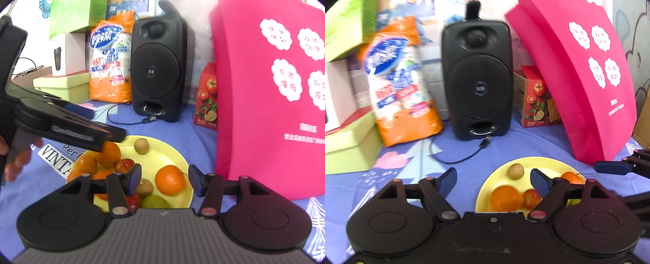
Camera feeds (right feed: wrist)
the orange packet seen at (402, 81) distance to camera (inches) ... 9.7
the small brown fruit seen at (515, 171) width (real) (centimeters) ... 2.8
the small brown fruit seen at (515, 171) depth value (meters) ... 0.225
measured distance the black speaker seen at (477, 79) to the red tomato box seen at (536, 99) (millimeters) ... 135
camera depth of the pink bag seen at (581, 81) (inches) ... 8.1
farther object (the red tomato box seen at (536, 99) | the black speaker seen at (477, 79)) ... red tomato box
